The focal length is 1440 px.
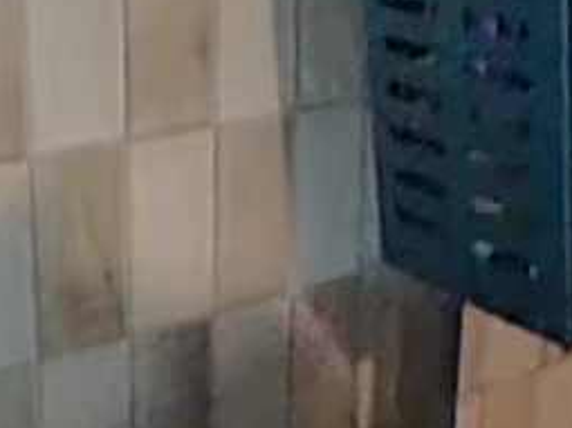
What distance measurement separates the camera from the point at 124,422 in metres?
0.549

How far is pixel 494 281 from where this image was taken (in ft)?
1.398

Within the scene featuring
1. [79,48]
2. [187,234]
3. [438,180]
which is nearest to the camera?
[438,180]

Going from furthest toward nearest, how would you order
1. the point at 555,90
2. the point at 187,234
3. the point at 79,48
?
the point at 187,234
the point at 79,48
the point at 555,90

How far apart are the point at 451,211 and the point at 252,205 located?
0.136m

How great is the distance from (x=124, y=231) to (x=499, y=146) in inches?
6.65

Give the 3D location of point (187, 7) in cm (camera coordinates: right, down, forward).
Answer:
(-3.4, -7.2, 51.3)

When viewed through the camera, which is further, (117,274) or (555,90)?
(117,274)

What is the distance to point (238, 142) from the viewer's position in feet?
1.772

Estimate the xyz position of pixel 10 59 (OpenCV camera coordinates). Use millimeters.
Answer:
(-89, -50, 480)

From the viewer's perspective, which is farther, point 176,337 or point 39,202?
point 176,337

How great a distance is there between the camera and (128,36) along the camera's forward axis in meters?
0.504

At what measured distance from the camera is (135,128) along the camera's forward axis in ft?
1.690

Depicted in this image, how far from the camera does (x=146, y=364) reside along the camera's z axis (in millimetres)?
550

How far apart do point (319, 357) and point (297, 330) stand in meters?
0.020

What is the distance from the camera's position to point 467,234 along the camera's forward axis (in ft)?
1.412

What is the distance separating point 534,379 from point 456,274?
26.8cm

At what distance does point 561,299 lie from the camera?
401mm

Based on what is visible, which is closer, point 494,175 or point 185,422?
point 494,175

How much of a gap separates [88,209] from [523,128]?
0.588 feet

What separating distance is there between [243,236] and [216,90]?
0.199 ft

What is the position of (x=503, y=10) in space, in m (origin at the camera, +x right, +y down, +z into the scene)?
(0.059, -0.055, 0.390)

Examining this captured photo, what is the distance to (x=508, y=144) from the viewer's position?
1.322ft
